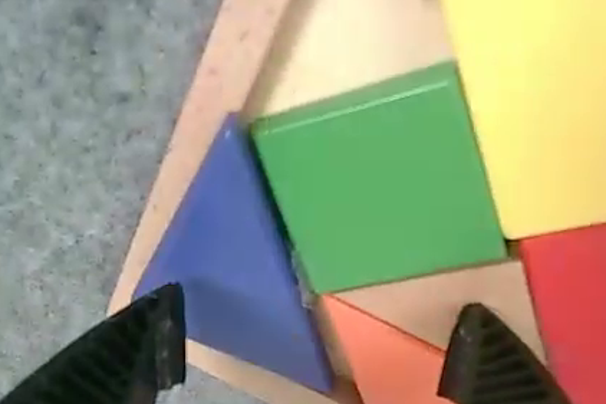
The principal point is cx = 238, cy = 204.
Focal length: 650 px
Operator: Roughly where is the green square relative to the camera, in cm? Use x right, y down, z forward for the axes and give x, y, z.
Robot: [2.4, -0.3, 10.9]
